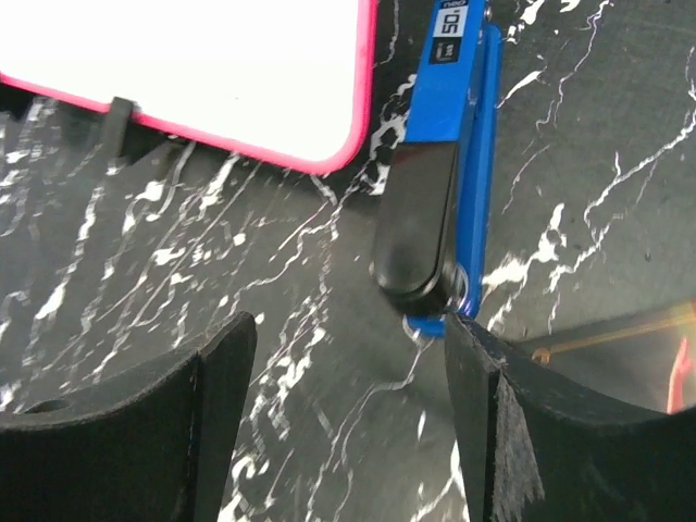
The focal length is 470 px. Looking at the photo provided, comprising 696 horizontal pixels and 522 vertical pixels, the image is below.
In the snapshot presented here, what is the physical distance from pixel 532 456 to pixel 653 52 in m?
0.209

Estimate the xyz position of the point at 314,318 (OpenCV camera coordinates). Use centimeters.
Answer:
(-1.7, 2.9, 24.3)

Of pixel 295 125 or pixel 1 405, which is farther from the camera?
pixel 1 405

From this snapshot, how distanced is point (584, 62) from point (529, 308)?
0.385 feet

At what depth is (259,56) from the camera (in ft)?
0.642

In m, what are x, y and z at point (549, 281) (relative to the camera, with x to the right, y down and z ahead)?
(0.087, 0.009, 0.199)

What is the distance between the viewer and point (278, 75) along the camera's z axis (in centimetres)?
19.4

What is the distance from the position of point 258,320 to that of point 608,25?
0.224 m

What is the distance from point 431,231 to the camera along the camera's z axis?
165 mm

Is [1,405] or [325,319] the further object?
[1,405]

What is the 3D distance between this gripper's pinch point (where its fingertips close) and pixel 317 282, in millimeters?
99

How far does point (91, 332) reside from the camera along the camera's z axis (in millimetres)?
307

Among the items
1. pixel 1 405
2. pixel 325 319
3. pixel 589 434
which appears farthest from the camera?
pixel 1 405

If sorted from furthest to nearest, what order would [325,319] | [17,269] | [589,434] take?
[17,269], [325,319], [589,434]

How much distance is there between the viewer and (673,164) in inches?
7.41

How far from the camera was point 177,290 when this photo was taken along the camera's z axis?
284 millimetres

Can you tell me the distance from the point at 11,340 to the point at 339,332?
25.4 cm

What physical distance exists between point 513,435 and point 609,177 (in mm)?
161

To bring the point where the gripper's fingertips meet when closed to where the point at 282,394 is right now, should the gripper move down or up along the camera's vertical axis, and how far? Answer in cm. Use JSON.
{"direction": "down", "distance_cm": 4.9}

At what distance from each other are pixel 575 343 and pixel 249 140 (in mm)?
165

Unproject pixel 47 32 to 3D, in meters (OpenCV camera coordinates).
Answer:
(-0.173, -0.132, 0.279)

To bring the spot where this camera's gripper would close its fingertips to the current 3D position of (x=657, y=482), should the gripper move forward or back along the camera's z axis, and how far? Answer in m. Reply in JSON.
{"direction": "back", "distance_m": 0.105}

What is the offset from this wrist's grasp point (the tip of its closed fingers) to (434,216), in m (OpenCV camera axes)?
(0.031, -0.035, 0.017)

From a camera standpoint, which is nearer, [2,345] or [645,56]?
[645,56]

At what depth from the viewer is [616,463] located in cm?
4.9

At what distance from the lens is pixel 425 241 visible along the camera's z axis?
16.4 centimetres

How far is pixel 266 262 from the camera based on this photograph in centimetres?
26.2
